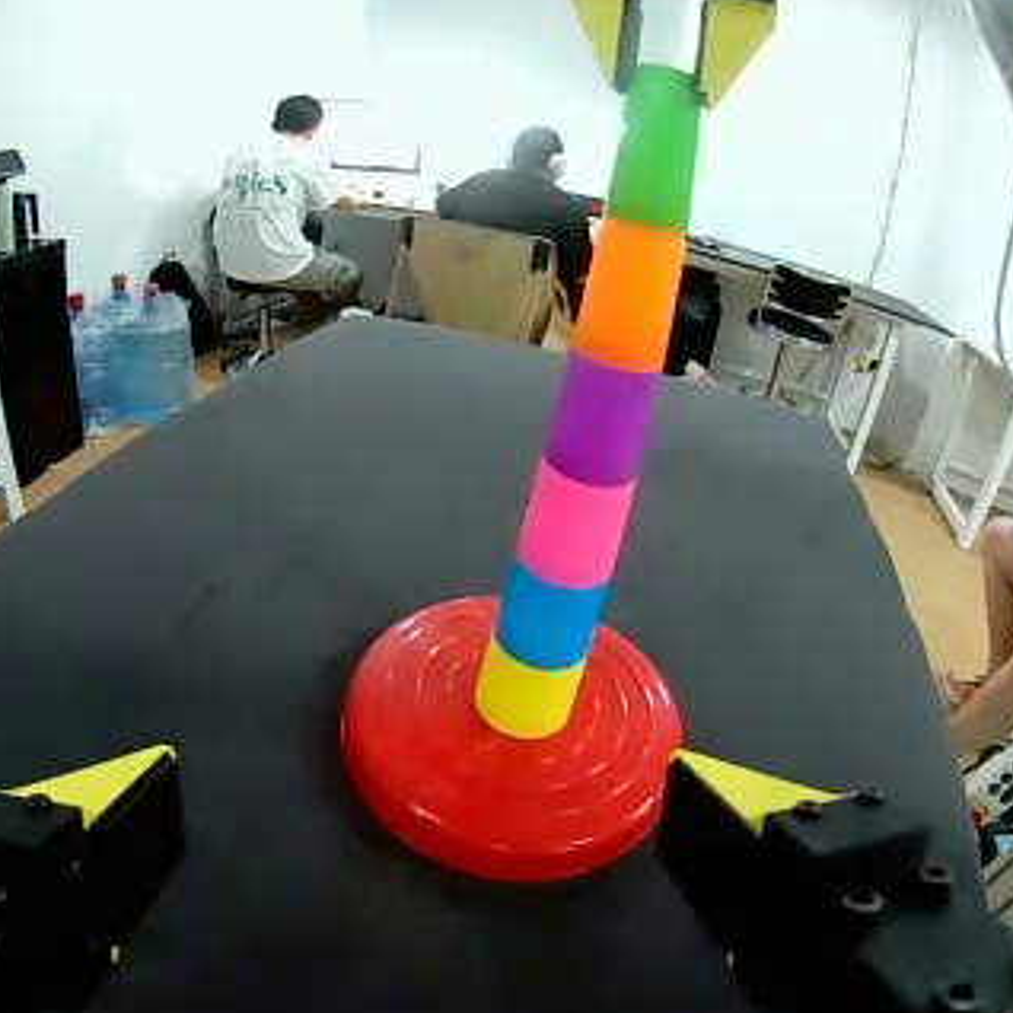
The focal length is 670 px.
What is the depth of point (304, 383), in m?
0.70
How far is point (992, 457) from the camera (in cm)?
219.6
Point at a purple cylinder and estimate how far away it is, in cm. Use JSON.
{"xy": [603, 402], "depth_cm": 21.6}
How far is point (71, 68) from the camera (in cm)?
169.5
